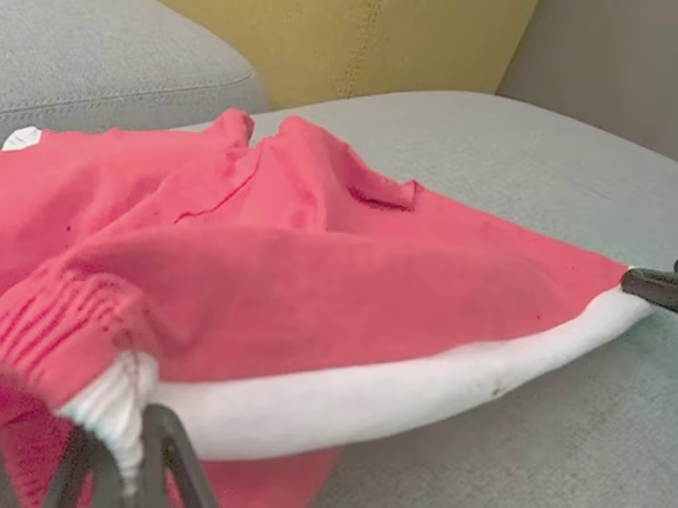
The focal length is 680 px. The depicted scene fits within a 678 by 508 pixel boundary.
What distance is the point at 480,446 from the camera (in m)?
0.226

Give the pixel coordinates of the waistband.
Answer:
[106,398]

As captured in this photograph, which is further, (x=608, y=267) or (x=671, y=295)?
(x=608, y=267)

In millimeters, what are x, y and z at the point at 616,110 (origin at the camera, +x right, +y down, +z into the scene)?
(291, -150, 889)

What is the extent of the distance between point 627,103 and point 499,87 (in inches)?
5.46

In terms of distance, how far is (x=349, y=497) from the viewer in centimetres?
19.0

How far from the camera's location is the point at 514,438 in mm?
235

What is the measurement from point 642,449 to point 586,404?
2.2 cm

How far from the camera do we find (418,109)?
20.95 inches

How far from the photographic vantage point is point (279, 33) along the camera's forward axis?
73.2 centimetres

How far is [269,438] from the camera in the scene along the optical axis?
0.458 ft

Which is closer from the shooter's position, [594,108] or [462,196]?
[462,196]

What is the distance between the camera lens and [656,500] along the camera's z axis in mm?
236

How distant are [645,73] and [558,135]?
365mm

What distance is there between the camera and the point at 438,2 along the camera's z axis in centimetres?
73.1

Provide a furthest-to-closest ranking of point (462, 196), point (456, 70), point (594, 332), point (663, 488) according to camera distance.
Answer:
point (456, 70), point (462, 196), point (594, 332), point (663, 488)

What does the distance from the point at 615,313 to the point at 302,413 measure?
17.7 centimetres

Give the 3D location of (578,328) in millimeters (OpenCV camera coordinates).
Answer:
(81, 28, 267)
